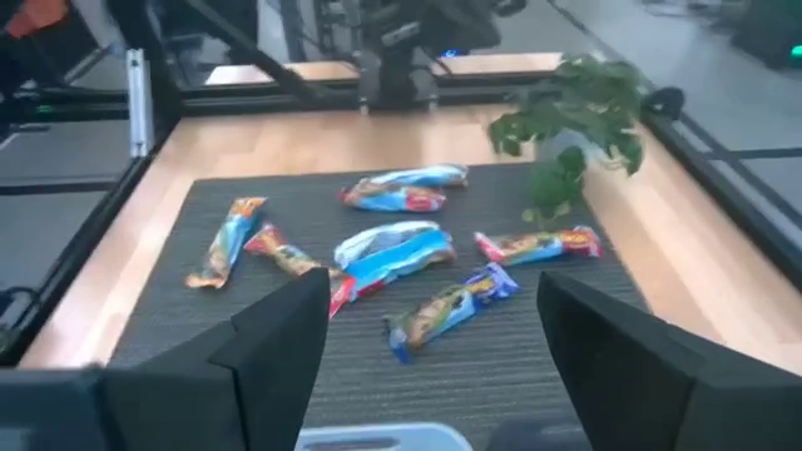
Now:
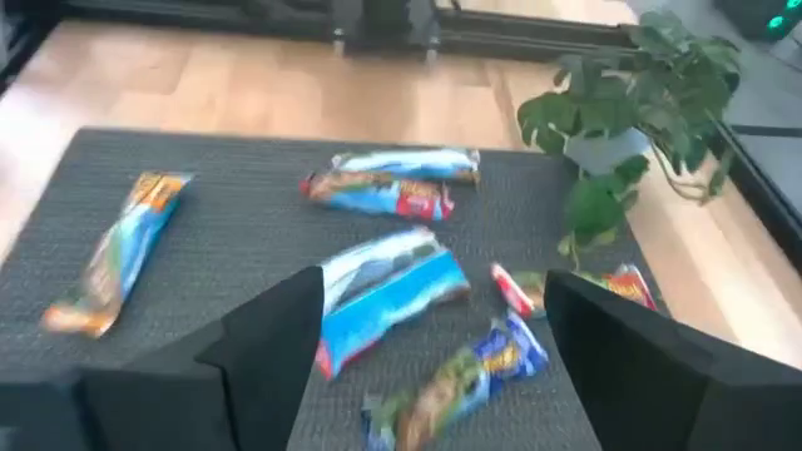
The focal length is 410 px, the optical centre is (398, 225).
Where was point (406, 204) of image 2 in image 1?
[412, 201]
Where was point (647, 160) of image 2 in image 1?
[580, 149]
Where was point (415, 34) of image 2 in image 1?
[419, 94]
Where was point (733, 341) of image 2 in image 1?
[674, 273]
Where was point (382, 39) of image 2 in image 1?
[394, 101]
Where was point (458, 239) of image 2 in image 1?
[452, 222]
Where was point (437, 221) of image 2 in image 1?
[435, 210]
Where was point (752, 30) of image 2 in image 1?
[775, 61]
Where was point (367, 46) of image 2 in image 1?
[386, 108]
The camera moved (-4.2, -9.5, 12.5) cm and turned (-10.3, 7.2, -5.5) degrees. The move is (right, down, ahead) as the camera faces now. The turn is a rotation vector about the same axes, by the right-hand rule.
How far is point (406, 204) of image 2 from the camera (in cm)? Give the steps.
Same point in image 1: (412, 201)
Lens distortion: small
Corrected for the turn = (412, 201) rotated by (10.3, -7.2, 5.5) degrees = (366, 124)
Shift in y = 124 - 204 = -80 px
Pixels from centre = 124 - 225 = -101 px
Depth = (focal length * move down - pixels from centre * move ahead) / shift = (410 * (-9.5) - (-101) * 12.5) / (-80) = (-3895 - (-1262.5)) / (-80) = -2632.5 / (-80) = 32.9 cm
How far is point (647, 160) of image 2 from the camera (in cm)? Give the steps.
Same point in image 1: (580, 149)
Lens distortion: small
Corrected for the turn = (580, 149) rotated by (10.3, -7.2, 5.5) degrees = (538, 91)
Shift in x = 538 - 647 = -109 px
Pixels from centre = 538 - 398 = 140 px
Depth = (focal length * move right - pixels from centre * move ahead) / shift = (410 * (-4.2) - 140 * 12.5) / (-109) = (-1722 - 1750) / (-109) = -3472 / (-109) = 31.9 cm
